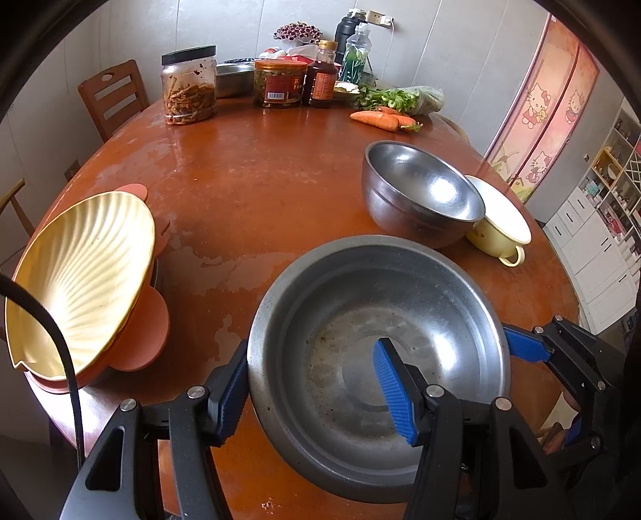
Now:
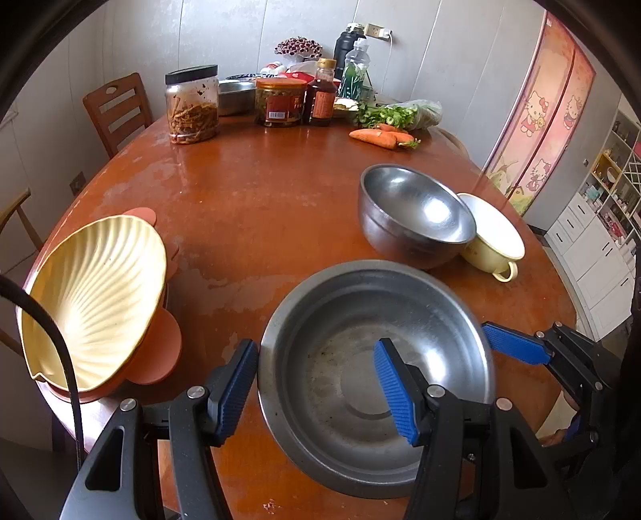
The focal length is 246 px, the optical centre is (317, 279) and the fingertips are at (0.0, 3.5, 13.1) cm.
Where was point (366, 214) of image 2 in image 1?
[371, 188]
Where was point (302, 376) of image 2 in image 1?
[300, 364]
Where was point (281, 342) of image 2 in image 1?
[275, 325]
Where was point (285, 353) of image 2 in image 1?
[279, 338]
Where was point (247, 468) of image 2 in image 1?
[243, 462]
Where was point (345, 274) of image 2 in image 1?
[347, 249]
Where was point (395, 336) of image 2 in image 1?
[401, 319]
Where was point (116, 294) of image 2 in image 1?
[103, 274]
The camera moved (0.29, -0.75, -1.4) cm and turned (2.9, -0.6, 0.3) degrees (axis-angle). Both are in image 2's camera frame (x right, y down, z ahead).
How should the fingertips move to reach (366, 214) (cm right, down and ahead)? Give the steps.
Match in image 1: (371, 188)
Lens distortion: too large to triangulate
Depth ≈ 19.6 cm
Right of the camera ≈ 4.0 cm
Down from the camera ≈ -5.4 cm
From the fingertips = (right, down, depth) - fingertips = (4.0, -5.4, 19.6) - (0.0, 3.5, 13.1) = (4.0, -8.9, 6.5) cm
If I closed now, would that point be between the fingertips? no
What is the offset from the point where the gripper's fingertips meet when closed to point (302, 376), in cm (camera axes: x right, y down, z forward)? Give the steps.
Match in image 1: (300, 364)
Lens distortion: small
Without the rotation = (300, 364) rotated by (-2.9, 0.6, -0.3) degrees = (303, 378)
Parallax in y = 378 - 376 = 2 px, too small to triangulate
Depth ≈ 14.7 cm
Right of the camera ≈ -1.0 cm
Down from the camera ≈ 6.1 cm
From the fingertips = (right, down, depth) - fingertips = (-1.0, 6.1, 14.7) - (0.0, 3.5, 13.1) = (-1.0, 2.6, 1.6) cm
If I closed now, would that point be between the fingertips? no
